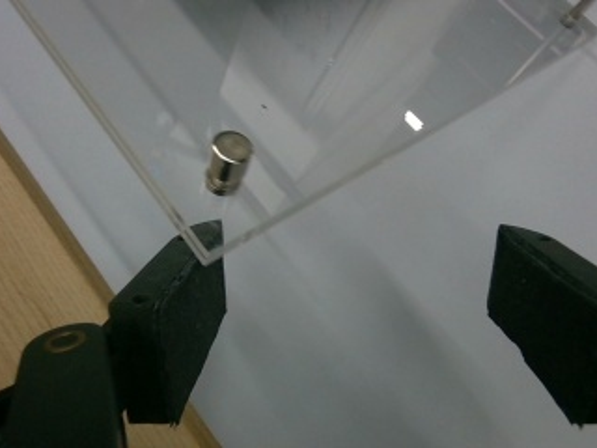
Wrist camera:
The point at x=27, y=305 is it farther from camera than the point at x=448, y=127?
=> no
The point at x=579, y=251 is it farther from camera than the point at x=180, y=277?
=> yes
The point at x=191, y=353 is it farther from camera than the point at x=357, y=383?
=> no
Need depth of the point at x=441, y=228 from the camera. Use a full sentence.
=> Along the camera's viewing axis, the point at x=441, y=228 is 144 mm out.
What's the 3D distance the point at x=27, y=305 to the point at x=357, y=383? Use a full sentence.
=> Measured in 3D, the distance from the point at x=27, y=305 to the point at x=357, y=383 is 109 mm.
